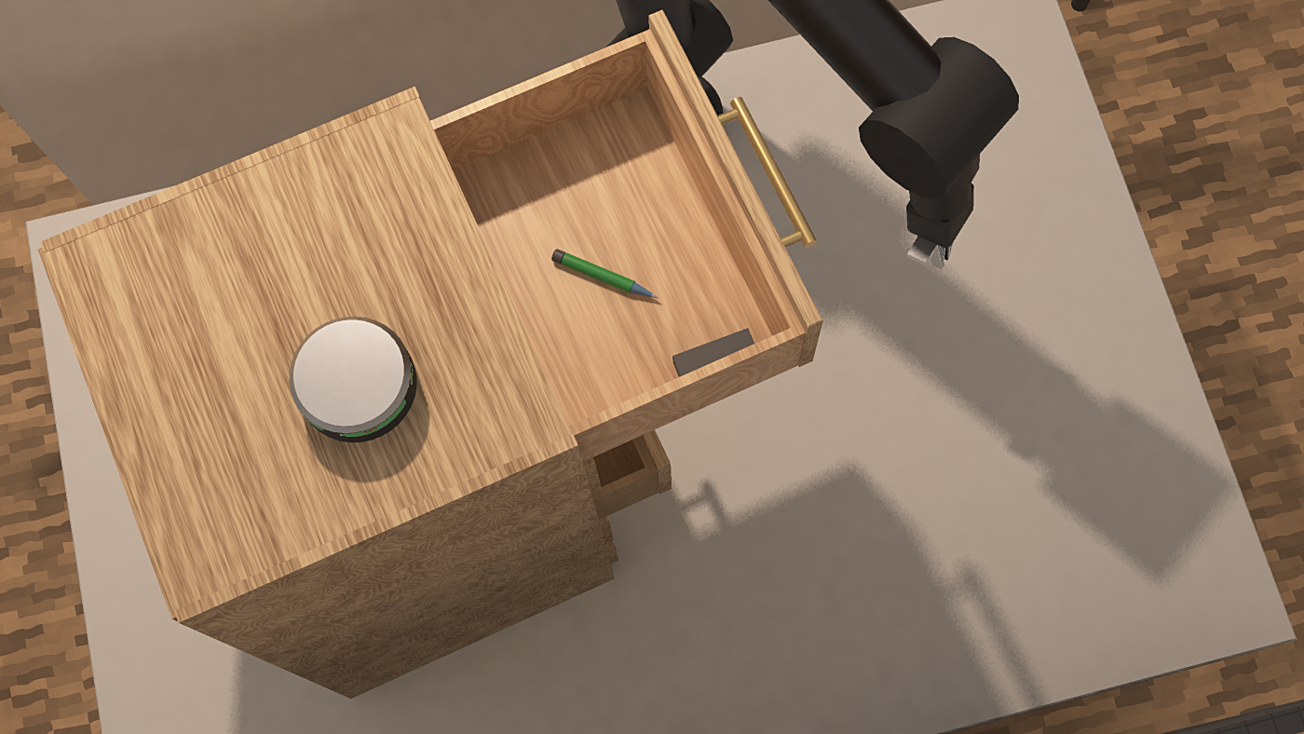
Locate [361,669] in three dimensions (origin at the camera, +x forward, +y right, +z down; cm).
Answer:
(151.5, -27.8, 29.0)

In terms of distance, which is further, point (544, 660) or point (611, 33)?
point (611, 33)

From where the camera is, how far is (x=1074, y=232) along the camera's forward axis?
176.6cm

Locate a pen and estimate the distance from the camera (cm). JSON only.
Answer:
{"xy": [599, 273], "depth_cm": 125.6}

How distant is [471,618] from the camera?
4.986 ft

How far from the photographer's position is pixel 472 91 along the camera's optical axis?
6.904ft

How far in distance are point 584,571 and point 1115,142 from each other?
153.4 cm

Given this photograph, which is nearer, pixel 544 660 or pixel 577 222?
pixel 577 222

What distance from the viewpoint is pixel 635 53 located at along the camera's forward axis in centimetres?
124.9

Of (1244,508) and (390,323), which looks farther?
(1244,508)

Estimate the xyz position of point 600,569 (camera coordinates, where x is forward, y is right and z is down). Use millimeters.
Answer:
(1581, -52, 203)

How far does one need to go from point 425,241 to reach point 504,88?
99.8 centimetres

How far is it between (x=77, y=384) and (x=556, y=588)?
1.965 ft

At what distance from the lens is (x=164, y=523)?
1102mm

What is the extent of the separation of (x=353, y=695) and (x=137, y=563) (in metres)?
0.28

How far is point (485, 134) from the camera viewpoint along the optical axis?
1.26m

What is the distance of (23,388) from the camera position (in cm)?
260.1

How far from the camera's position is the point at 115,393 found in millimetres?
1131
